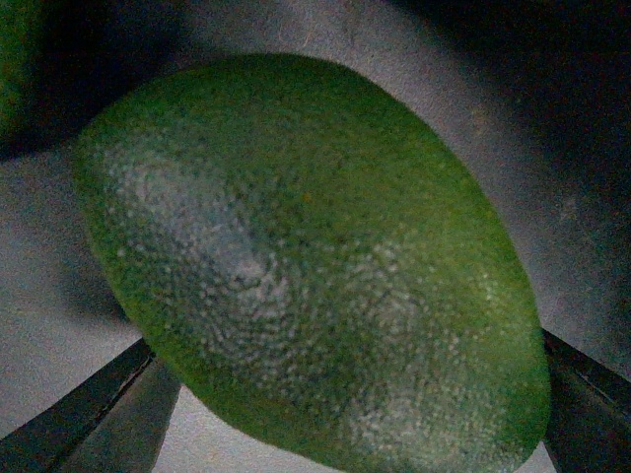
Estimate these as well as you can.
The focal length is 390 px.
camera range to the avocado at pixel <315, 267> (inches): 2.1
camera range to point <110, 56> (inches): 3.1
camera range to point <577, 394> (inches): 3.0
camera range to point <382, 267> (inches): 2.2
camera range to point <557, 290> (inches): 4.5
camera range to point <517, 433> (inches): 2.6
